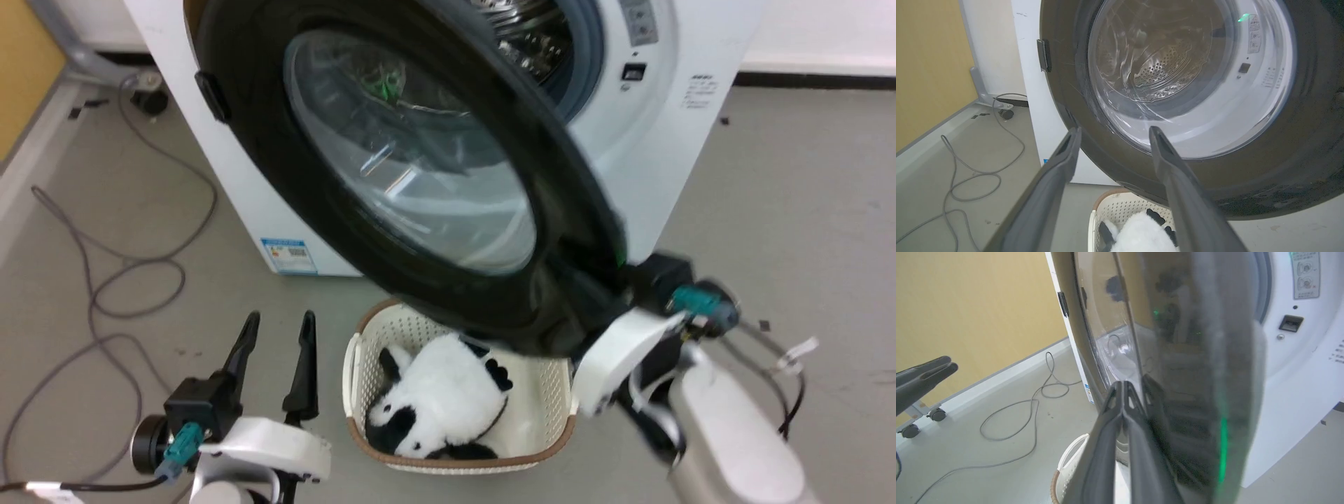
The yellow wall at x=983, y=304 has a depth from the camera of 80.8 cm.
The vector from the yellow wall at x=983, y=304 to the spot at x=970, y=293 has a length of 6.4 cm.
The camera is separated from the spot at x=940, y=445 by 70.4 cm.
